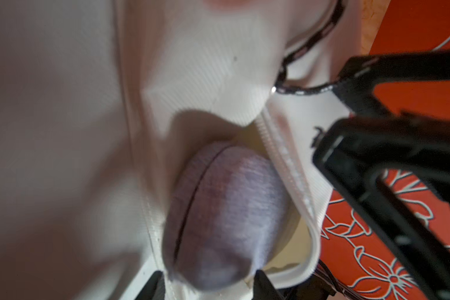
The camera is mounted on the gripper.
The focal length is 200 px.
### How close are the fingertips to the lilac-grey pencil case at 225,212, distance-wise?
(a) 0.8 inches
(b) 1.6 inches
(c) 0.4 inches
b

